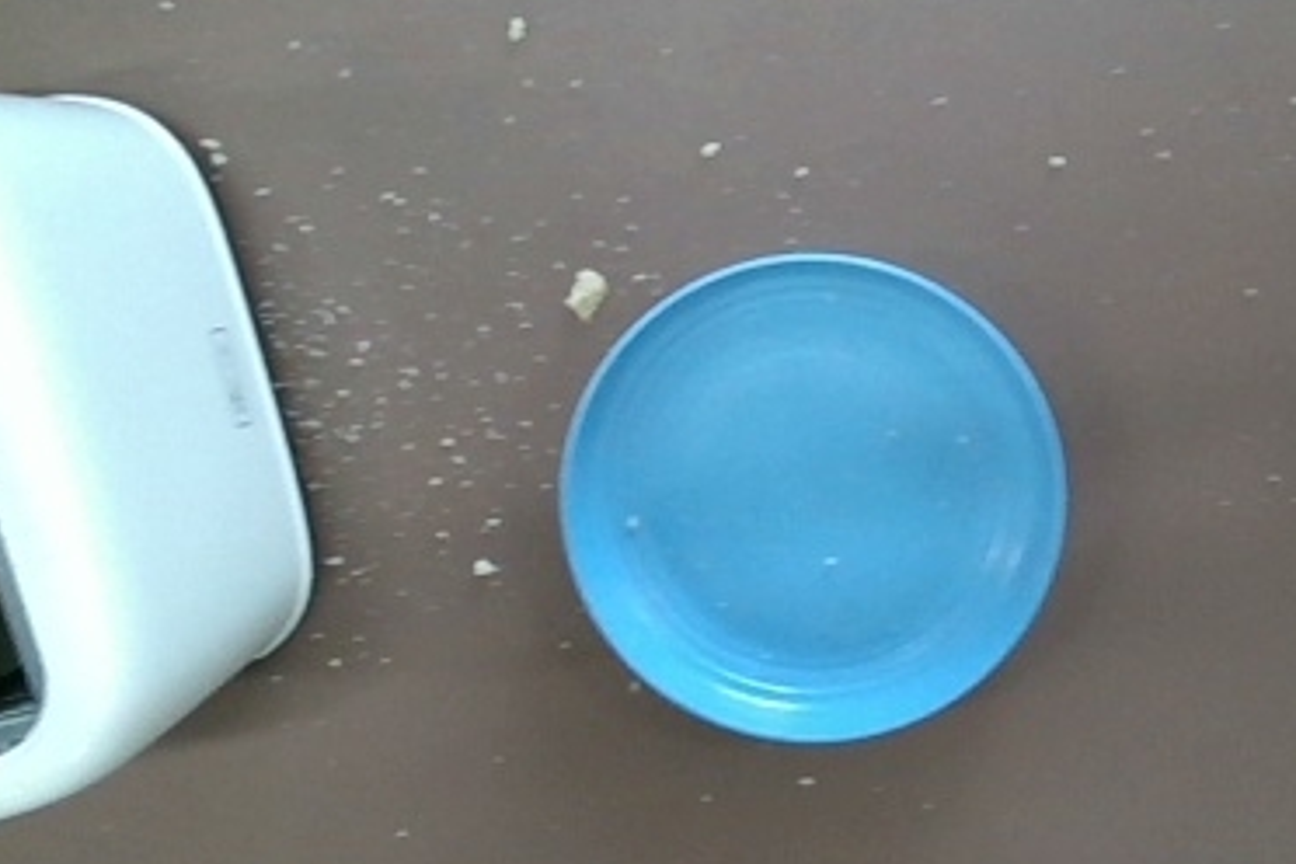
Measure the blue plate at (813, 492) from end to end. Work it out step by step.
Physical span ≈ 20.1 cm
Edge pixels: (559, 499), (1067, 499)
Span in the image = 1067 − 559 = 508 px
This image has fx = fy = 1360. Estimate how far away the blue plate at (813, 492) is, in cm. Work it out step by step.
Distance = focal length × physical span / span in the image = 1360 × 20.1 / 508 = 53.8 cm
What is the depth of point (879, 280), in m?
0.523
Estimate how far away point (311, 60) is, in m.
0.522
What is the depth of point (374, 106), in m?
0.526
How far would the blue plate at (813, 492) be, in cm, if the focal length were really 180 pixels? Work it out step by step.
Distance = focal length × physical span / span in the image = 180 × 20.1 / 508 = 7.1 cm
